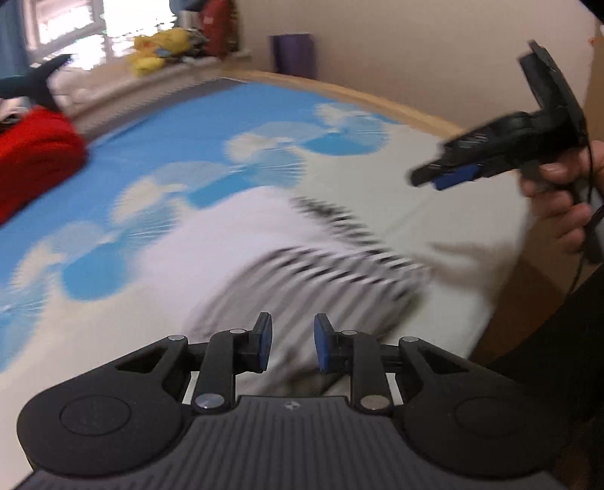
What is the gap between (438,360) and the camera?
3.09 inches

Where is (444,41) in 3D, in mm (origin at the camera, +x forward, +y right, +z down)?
(688, 533, -753)

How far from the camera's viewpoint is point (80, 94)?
845mm

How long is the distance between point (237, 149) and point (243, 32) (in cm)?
104.6

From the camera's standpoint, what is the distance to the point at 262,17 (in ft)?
3.458

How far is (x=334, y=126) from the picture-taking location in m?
0.678

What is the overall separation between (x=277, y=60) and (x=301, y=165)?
95.8 centimetres

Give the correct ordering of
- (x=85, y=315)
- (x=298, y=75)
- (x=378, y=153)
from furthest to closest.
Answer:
(x=298, y=75) > (x=378, y=153) > (x=85, y=315)

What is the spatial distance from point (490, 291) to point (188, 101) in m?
1.161

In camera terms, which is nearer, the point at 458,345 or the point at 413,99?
the point at 458,345

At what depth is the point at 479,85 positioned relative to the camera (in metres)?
0.695

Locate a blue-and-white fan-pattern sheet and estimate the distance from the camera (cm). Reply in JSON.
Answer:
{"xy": [211, 151], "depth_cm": 61.7}

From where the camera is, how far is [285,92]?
0.917 m

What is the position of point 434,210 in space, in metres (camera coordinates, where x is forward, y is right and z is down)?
(0.437, 0.239, -0.069)

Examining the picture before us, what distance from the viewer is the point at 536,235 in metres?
0.739

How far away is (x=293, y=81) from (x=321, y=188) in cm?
70.1

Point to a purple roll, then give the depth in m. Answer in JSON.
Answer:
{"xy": [295, 53], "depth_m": 1.091}

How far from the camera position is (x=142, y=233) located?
17.01 inches

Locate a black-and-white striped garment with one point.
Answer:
(302,264)

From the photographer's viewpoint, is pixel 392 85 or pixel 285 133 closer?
pixel 285 133
